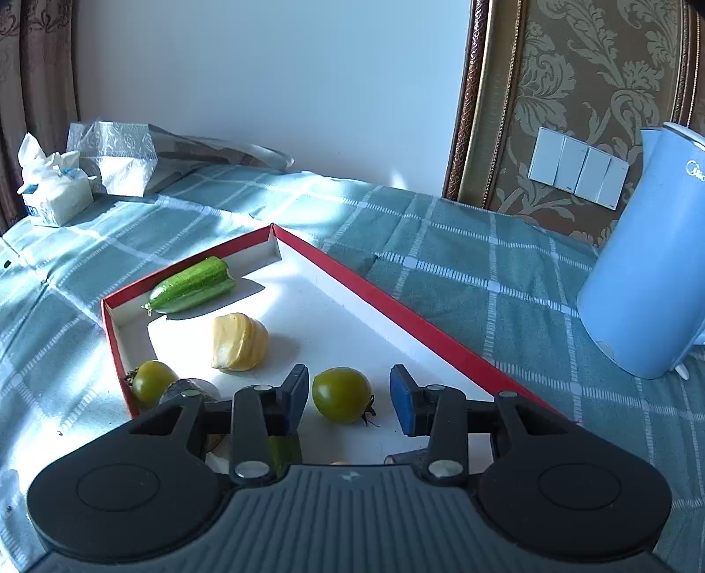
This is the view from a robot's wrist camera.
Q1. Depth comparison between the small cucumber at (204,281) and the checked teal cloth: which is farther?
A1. The checked teal cloth is further away.

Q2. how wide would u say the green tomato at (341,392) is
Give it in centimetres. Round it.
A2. The green tomato at (341,392): about 3 cm.

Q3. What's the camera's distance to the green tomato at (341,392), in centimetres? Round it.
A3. 18 cm, roughly.

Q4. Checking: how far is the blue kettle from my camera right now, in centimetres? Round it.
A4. The depth is 23 cm.

